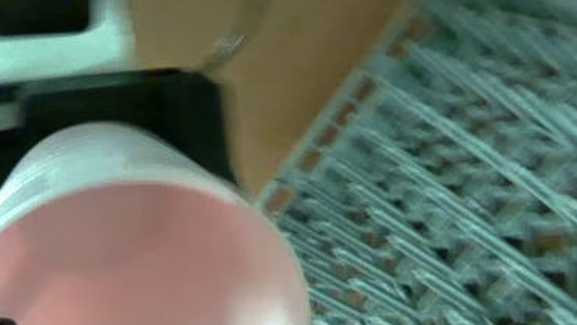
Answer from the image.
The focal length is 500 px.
### How far away does the spot at pixel [546, 314] sit from the point where this was shot?
Along the camera's viewing axis, the spot at pixel [546, 314] is 15.3 inches out.

### How far away does the spot at pixel [356, 54] sit from the point where this was shot?
Along the camera's viewing axis, the spot at pixel [356, 54] is 34.1 inches out.

### How far away does the spot at pixel [311, 211] sit from the point where this was shot?
Along the camera's viewing axis, the spot at pixel [311, 211] is 27.3 inches out.

### How far away does the spot at pixel [532, 149] sit from the point where this was shot?
Along the camera's viewing axis, the spot at pixel [532, 149] is 18.9 inches out.

### How far away does the spot at pixel [460, 95] sit from the point where this was shot?
Along the camera's viewing axis, the spot at pixel [460, 95] is 23.7 inches out.

### How far away does the spot at pixel [99, 115] sit from the point where this was shot?
Along the camera's viewing axis, the spot at pixel [99, 115] is 6.7 inches out.

### Compute the norm of the vector from the spot at pixel [460, 95] to the spot at pixel [3, 155].
The actual distance between the spot at pixel [460, 95] and the spot at pixel [3, 155] is close to 20.9 inches.

